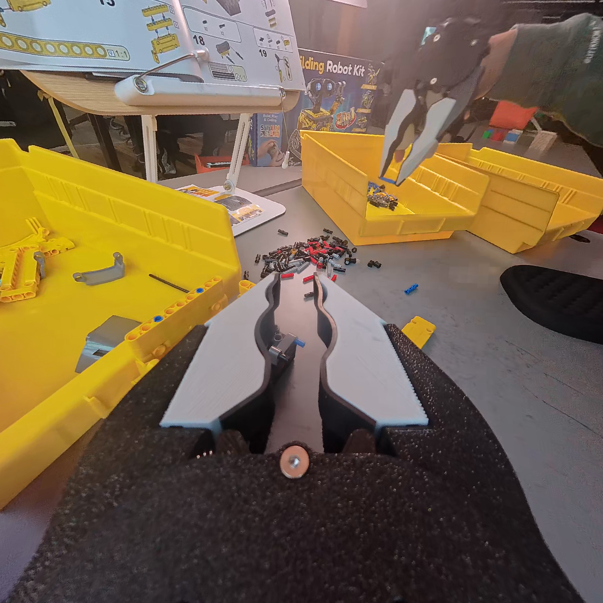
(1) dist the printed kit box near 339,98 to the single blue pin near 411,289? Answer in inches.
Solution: Straight line: 22.1 inches.
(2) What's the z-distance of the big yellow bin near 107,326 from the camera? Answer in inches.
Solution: About 8.2 inches.
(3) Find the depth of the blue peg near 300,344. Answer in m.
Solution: Estimated at 0.201 meters.
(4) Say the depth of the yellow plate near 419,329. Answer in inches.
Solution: It's 10.1 inches away.
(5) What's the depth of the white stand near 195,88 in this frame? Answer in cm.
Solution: 25.7 centimeters or so.
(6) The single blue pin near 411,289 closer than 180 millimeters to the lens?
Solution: no
